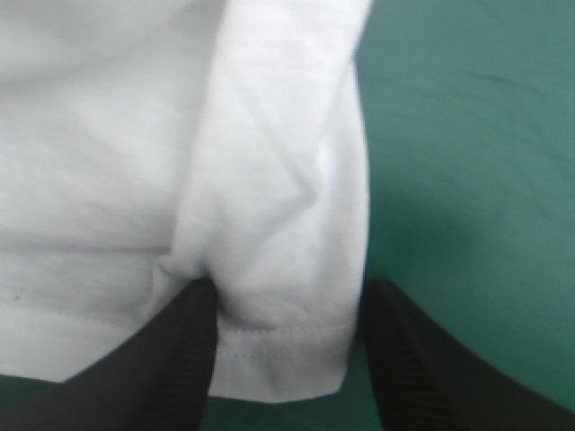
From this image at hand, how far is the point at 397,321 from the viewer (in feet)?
0.31

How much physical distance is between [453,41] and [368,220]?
4.5 centimetres

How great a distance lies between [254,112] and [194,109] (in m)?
0.01

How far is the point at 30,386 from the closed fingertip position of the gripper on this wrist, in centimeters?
7.7

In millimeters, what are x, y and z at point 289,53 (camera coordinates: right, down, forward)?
(1, -30, 94)

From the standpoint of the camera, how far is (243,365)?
0.412 ft

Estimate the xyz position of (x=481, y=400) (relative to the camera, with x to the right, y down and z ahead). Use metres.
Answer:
(0.029, 0.031, 0.068)

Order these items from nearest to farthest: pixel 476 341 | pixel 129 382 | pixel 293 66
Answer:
pixel 129 382, pixel 293 66, pixel 476 341

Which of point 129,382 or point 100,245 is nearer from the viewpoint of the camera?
point 129,382

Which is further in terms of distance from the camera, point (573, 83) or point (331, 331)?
point (331, 331)

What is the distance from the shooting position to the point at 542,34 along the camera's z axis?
0.10 meters

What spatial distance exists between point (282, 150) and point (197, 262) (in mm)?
38

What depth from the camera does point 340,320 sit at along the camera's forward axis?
12.0 centimetres

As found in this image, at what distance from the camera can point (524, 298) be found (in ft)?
0.37

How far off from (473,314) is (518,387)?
42 millimetres

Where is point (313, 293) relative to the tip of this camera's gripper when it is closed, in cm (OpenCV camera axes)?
(0.6, -0.6, -0.5)

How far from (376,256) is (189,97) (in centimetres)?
6.0

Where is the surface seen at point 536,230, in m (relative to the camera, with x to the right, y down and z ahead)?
(0.060, 0.009, 0.107)

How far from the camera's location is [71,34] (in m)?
0.09

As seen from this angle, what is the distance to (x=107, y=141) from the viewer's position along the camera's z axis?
0.326ft

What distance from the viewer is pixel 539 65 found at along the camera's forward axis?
0.10m

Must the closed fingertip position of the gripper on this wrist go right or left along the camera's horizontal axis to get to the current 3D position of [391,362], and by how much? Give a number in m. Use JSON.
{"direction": "right", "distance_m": 0.022}

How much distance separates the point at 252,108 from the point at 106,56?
0.03 meters

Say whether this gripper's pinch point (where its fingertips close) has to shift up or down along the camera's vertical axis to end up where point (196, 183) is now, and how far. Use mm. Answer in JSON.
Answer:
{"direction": "up", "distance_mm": 35}

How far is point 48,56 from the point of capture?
9.4 centimetres

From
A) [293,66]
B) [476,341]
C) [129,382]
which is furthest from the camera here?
[476,341]

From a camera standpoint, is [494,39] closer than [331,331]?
Yes
